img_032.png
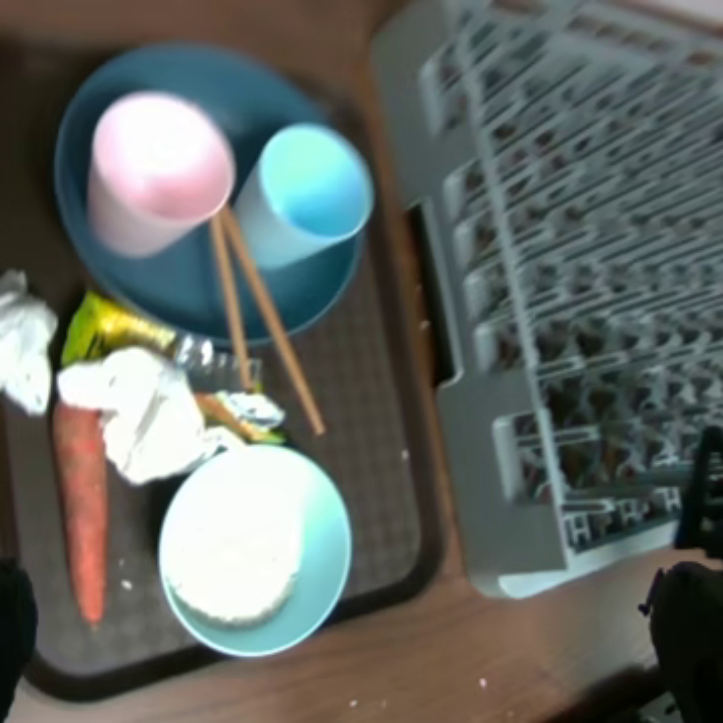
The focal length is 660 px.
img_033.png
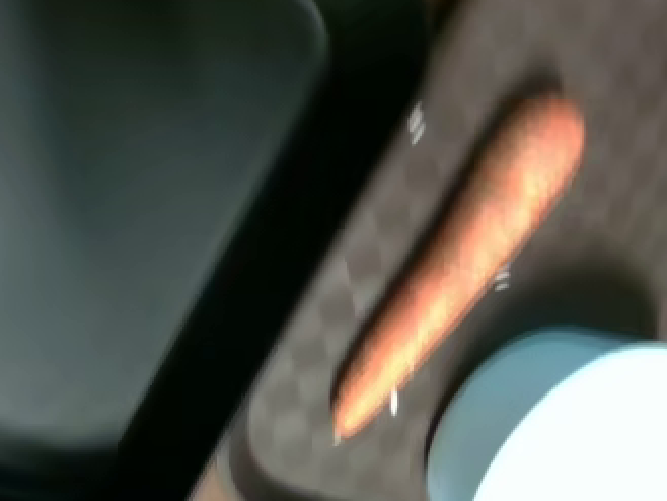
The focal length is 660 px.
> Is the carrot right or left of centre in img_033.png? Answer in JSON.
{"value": "right"}
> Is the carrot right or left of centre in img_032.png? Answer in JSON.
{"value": "left"}
